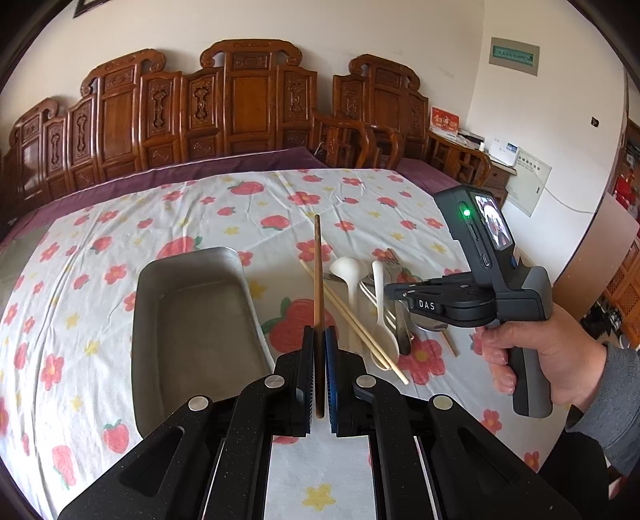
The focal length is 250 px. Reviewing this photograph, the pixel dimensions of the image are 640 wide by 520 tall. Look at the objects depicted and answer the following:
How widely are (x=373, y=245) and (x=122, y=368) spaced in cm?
40.0

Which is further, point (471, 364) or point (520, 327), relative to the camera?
point (471, 364)

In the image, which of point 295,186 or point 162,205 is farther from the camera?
point 295,186

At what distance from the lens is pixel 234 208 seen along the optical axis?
1.455 feet

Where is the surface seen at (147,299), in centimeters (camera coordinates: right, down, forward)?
(-19.3, 3.0, 22.7)

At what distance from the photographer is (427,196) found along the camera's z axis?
2.046ft

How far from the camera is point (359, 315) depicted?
0.29 m

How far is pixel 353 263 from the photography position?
31.8 centimetres

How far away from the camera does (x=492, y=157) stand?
50.99 inches

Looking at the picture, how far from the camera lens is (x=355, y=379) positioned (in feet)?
0.27

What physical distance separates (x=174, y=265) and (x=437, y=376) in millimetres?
325

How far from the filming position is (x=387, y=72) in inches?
42.27

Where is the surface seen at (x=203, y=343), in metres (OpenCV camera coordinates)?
(-0.123, 0.075, 0.232)

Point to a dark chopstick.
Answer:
(317,275)

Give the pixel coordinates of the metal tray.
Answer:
[192, 320]

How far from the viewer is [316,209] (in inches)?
18.49

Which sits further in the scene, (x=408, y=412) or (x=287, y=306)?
(x=287, y=306)

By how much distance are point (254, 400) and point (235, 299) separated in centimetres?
22.9

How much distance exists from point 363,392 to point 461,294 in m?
0.12
